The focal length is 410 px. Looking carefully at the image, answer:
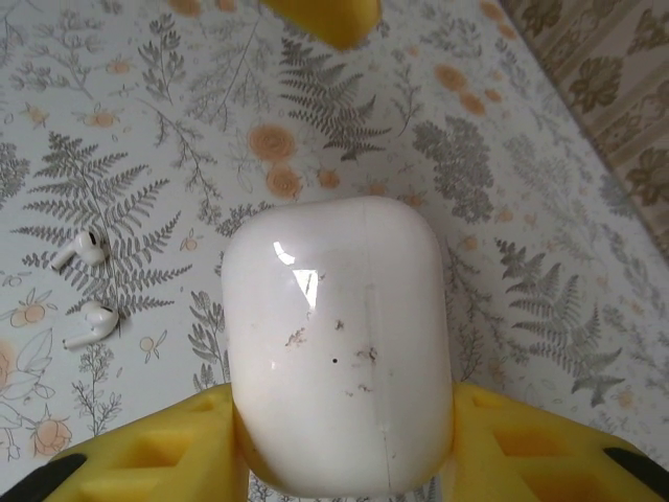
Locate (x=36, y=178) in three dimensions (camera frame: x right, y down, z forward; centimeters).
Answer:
(-20.8, -5.0, 27.8)

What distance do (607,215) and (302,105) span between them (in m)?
0.342

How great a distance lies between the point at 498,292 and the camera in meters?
0.347

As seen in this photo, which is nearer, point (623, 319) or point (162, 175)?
point (162, 175)

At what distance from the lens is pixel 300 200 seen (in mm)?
332

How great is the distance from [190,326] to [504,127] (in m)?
0.383

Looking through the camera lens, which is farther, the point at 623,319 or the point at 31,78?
the point at 623,319

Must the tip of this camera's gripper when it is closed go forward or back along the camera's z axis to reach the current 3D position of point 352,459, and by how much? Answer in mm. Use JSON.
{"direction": "back", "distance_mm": 20}

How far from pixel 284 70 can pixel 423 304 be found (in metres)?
0.372

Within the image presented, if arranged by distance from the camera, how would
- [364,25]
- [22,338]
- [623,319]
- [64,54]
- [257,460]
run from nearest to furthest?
[257,460]
[364,25]
[22,338]
[64,54]
[623,319]

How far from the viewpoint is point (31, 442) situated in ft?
0.707

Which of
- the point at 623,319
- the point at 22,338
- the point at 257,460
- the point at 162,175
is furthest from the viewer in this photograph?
the point at 623,319

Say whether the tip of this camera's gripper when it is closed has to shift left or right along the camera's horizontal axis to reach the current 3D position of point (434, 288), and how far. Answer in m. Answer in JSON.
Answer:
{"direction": "right", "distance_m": 0.017}

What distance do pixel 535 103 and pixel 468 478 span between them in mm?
524

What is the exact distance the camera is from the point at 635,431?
32.5 cm

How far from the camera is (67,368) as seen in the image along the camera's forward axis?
0.770 feet

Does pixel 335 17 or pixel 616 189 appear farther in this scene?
pixel 616 189

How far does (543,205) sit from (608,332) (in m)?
0.133

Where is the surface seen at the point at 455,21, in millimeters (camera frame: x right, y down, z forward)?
(150, -293, 517)

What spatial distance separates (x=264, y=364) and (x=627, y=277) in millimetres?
444

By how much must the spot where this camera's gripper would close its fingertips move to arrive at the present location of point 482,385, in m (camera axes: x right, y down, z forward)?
(0.108, 0.066, 0.212)

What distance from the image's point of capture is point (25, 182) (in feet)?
0.901

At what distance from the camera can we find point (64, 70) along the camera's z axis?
32.2 cm

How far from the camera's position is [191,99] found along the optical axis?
0.345 meters

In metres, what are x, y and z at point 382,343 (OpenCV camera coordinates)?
(0.008, 0.016, 0.073)

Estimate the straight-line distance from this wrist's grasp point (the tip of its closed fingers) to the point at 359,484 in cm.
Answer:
2.1

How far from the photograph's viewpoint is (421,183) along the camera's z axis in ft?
1.236
